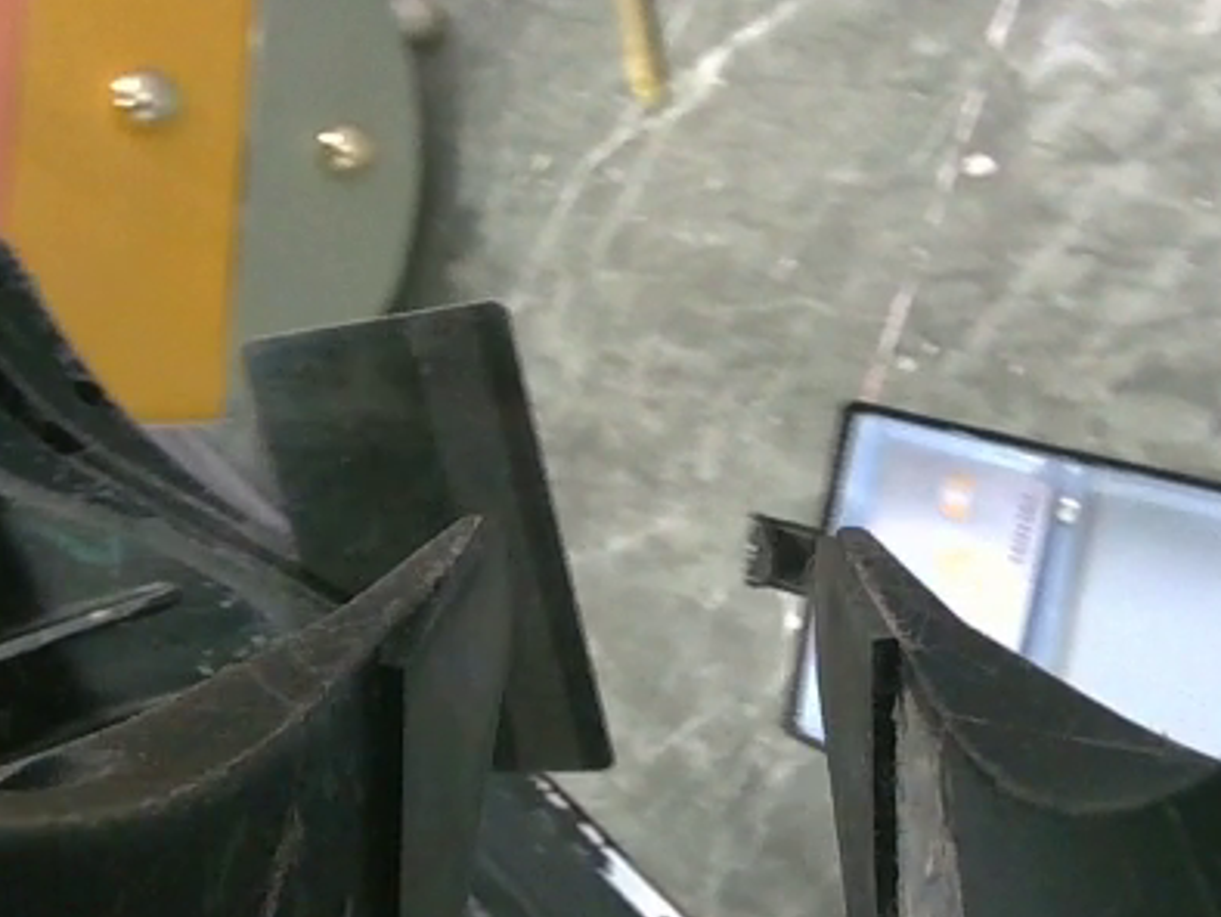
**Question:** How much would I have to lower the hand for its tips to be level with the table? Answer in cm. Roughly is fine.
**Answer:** ~19 centimetres

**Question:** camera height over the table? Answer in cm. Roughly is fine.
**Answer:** ~29 centimetres

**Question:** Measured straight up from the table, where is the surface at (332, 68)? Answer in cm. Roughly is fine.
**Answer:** ~6 centimetres

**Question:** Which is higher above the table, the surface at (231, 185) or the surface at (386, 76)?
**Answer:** The surface at (231, 185)

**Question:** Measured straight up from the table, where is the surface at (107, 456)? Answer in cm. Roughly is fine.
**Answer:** ~21 centimetres

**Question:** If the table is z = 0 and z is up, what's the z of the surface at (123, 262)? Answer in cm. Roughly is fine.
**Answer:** ~14 centimetres

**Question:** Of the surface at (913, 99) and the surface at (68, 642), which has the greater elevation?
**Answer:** The surface at (68, 642)

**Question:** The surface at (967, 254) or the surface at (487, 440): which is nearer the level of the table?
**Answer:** The surface at (967, 254)

